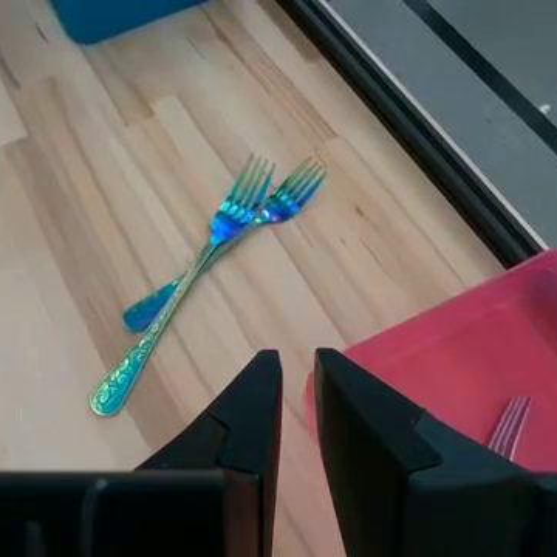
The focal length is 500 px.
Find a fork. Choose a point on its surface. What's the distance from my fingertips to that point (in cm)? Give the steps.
Where the fingertips would meet: pixel (302, 366), depth ~ 10.9 cm
Fork: pixel (243, 203), depth ~ 37.1 cm
Ahead = object depth - fingertip depth = 37.1 - 10.9 = 26.2 cm
Right of the fingertips ~ -1.8 cm
Down from the fingertips ~ -7.6 cm
Distance = sqrt(ahead**2 + right**2 + down**2) = sqrt(26.2**2 + (-1.8)**2 + (-7.6)**2) = 27.3 cm
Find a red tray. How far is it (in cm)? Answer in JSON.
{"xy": [539, 338], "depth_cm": 33.7}
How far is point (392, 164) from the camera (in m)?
0.394
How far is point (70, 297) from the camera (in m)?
0.340
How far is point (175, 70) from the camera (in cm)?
42.6
